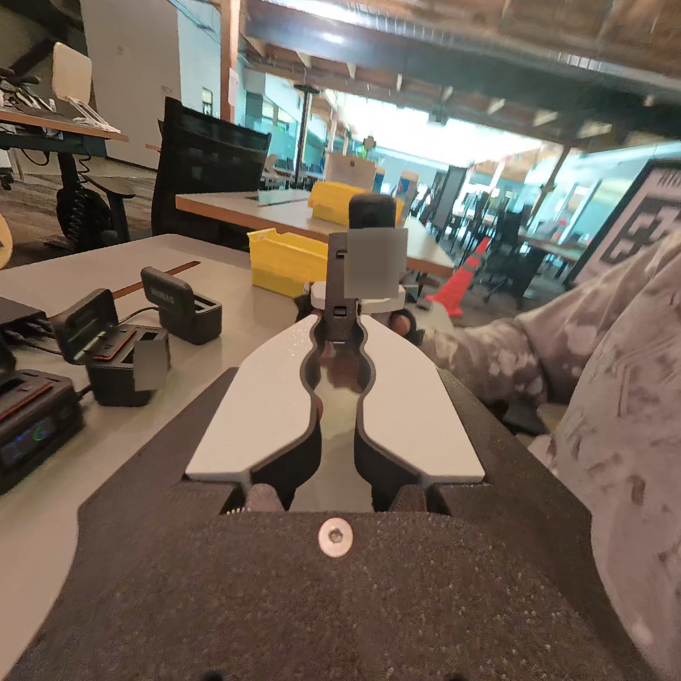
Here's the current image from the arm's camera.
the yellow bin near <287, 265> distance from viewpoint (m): 0.543
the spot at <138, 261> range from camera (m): 0.569
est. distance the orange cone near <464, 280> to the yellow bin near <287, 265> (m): 2.387
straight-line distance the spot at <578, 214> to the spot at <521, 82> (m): 2.244
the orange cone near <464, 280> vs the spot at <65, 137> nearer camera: spot at <65, 137>
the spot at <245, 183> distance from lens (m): 1.187
